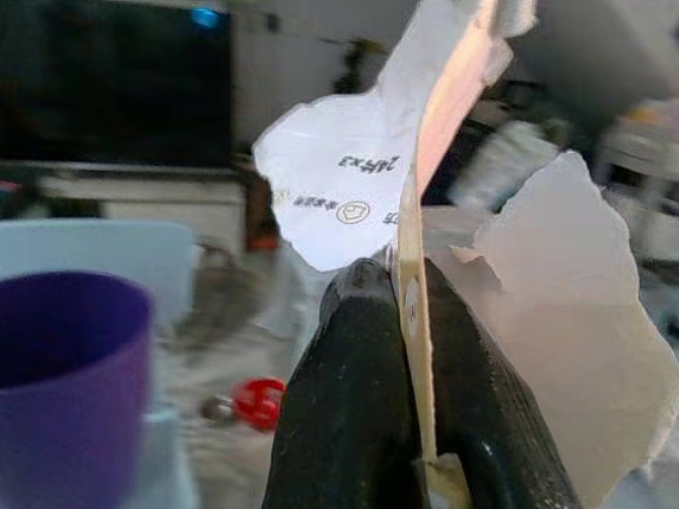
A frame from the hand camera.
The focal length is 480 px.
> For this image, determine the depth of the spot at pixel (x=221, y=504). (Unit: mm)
About 866 mm.
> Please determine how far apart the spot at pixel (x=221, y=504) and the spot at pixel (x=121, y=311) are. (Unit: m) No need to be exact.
About 0.39 m.
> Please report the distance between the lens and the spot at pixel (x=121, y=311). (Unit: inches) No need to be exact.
About 34 in.
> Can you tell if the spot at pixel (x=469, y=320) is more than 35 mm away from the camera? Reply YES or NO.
YES.
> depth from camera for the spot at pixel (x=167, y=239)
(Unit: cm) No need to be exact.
About 90 cm.
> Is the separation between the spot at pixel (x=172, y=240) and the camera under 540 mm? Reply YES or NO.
NO.
